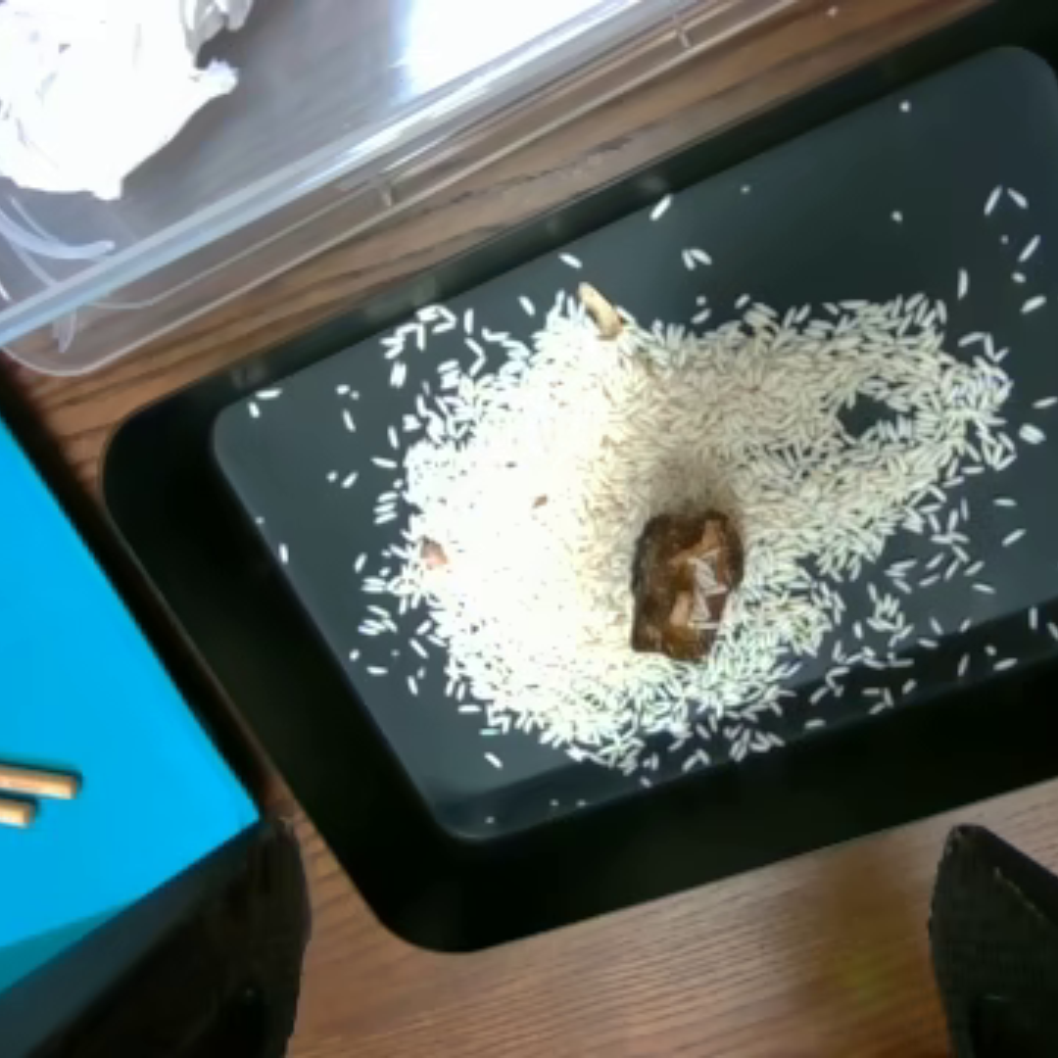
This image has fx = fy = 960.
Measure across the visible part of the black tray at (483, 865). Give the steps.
Physical size ≈ 19.3 cm
Opposite edges: (603, 192), (902, 821)
Size in the image = sqrt((902 - 603)^2 + (821 - 192)^2) = 696 px
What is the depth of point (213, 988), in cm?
7.5
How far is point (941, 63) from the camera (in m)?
0.228
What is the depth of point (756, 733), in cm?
30.1
